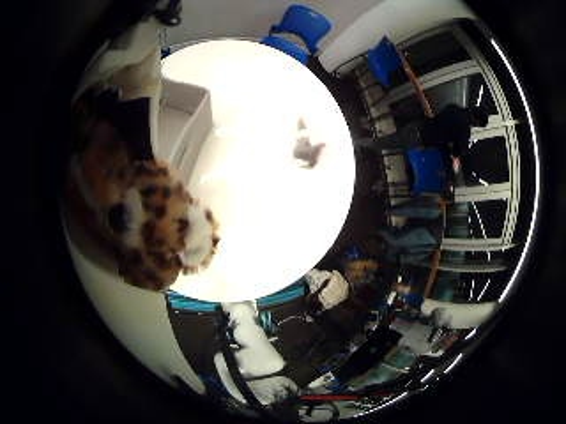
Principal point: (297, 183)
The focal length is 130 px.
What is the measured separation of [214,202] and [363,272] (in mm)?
1387

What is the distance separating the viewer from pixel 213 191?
1.111 ft

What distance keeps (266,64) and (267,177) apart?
1.646 ft

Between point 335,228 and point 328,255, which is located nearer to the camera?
point 335,228

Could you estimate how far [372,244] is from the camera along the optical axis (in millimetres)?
1886

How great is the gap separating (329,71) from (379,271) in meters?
2.768

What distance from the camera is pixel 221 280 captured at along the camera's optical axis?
1.026 ft

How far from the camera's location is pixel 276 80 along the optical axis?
46.8 centimetres

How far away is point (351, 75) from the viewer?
7.092 feet

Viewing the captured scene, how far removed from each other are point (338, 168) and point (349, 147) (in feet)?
0.472

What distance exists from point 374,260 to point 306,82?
1529 millimetres

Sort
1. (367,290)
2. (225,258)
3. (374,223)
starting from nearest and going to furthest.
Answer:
(225,258) → (367,290) → (374,223)

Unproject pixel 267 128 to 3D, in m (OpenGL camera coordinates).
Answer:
(-0.115, 0.185, -0.437)

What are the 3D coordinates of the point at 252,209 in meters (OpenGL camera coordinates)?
(-0.150, -0.088, -0.390)

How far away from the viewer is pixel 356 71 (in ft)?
7.314

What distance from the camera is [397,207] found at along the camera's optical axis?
123.8cm

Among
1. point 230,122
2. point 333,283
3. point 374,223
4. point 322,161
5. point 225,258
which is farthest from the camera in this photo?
point 374,223

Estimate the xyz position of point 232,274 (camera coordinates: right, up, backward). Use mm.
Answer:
(-215, -296, -333)

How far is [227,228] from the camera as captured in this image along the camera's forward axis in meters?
0.348

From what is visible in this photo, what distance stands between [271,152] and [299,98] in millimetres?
289

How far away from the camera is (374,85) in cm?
113.2

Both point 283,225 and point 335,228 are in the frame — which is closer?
point 283,225

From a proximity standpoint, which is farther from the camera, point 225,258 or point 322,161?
point 322,161
